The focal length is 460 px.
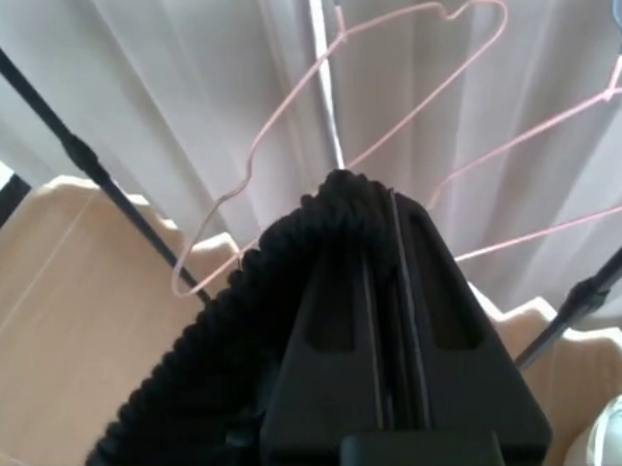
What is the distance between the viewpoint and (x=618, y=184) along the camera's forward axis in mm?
686

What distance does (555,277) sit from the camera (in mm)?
971

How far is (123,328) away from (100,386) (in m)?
0.186

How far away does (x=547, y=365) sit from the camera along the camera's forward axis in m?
1.234

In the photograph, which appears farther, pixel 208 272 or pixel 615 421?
pixel 208 272

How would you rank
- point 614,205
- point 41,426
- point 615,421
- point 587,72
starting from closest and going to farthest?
point 587,72
point 614,205
point 615,421
point 41,426

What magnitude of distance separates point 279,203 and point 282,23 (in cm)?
50.4

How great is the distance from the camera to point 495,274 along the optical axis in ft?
3.380

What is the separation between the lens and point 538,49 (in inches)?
21.35

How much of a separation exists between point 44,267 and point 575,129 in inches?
67.30

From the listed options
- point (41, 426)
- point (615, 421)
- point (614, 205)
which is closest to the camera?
point (614, 205)

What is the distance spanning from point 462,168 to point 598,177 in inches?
8.21

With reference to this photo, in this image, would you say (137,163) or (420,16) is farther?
(137,163)

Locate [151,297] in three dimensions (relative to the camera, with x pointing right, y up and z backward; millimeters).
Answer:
(-520, -212, -1548)

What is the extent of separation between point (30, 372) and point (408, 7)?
1.510m

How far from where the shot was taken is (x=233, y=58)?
2.424 ft

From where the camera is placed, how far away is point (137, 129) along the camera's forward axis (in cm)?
105.8

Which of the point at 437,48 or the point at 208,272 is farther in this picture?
the point at 208,272

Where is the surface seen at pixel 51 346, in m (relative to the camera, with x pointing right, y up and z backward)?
(-0.818, -0.359, -1.501)

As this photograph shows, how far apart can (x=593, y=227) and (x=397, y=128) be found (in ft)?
1.358

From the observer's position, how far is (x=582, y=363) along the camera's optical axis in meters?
1.225

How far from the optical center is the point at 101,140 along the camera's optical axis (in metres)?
1.178

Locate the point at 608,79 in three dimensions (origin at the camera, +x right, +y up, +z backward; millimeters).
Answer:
(364, 189, -531)
